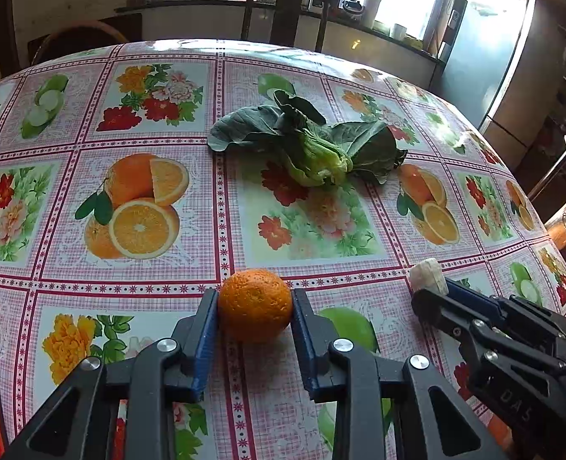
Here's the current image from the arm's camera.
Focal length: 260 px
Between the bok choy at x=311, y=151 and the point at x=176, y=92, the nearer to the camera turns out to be the bok choy at x=311, y=151.
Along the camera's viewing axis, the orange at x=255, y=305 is 4.0 inches out.
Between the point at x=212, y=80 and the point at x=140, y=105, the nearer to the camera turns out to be the point at x=140, y=105.
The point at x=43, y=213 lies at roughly 4.9 inches from the camera.
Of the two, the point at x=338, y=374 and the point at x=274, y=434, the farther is the point at x=274, y=434.
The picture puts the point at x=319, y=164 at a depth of 6.8 inches.
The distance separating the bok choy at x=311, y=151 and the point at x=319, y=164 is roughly 0.4 inches.
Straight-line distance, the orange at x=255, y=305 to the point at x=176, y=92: 8.1 inches.
